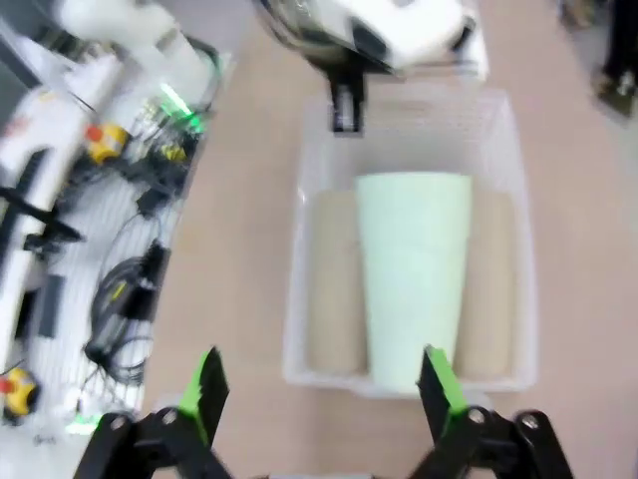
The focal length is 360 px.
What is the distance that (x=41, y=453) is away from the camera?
1.177 ft

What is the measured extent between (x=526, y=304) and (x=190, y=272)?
377 mm

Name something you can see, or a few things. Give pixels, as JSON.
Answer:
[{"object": "basket", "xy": [296, 300]}]

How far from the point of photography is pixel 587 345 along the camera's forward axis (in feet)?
0.99

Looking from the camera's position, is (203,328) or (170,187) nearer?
(203,328)

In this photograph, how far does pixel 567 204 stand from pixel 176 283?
19.32 inches

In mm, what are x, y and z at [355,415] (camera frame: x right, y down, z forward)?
(35, 162, 336)

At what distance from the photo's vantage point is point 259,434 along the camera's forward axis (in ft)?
1.14

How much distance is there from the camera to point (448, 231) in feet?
0.76

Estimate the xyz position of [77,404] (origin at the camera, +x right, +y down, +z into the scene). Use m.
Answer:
(-0.450, 0.281, 0.522)

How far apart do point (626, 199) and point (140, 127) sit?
0.90 m

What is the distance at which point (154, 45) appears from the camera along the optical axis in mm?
568

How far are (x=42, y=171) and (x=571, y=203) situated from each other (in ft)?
3.75

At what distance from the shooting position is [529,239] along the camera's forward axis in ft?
0.91

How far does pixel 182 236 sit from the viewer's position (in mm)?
461

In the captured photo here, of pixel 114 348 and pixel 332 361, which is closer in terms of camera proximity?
pixel 332 361

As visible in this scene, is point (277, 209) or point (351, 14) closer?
point (351, 14)

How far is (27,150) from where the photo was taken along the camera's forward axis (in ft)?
2.75
